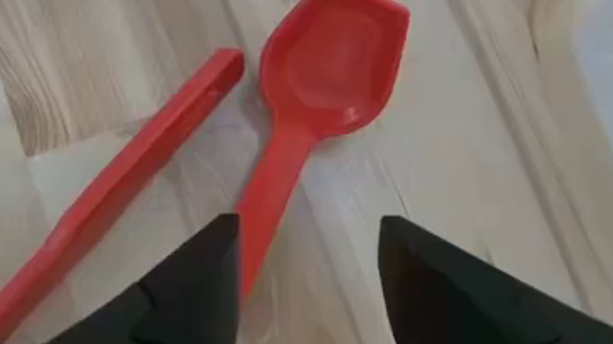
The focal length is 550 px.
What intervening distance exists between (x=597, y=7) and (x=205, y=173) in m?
0.164

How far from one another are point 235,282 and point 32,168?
101 mm

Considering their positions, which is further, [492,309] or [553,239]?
[553,239]

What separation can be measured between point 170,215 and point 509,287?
115mm

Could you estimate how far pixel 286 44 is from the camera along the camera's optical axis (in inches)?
6.48

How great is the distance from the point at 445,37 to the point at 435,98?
24 millimetres

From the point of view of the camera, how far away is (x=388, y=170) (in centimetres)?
18.6

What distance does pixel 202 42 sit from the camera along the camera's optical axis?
0.595 feet

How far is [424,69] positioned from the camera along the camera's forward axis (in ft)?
0.643

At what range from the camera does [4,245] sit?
15.6cm

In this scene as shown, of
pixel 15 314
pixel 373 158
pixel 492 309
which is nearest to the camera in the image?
pixel 492 309

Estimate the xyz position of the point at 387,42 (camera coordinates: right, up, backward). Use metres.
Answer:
(0.024, 0.039, -0.166)

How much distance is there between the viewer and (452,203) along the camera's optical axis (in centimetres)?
18.8

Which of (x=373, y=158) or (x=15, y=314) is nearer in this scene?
(x=15, y=314)

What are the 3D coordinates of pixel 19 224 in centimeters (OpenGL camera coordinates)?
(-8.7, -1.6, -15.8)

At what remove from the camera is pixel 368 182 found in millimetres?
184

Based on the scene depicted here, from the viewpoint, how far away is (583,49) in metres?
0.212

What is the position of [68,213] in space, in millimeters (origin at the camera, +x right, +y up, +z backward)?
(-73, -13, -161)

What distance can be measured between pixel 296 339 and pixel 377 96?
0.257 feet

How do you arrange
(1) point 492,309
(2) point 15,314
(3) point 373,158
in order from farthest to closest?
(3) point 373,158
(2) point 15,314
(1) point 492,309

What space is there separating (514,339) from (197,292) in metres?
0.038

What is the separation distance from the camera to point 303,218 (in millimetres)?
177

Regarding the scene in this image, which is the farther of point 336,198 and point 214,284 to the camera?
point 336,198
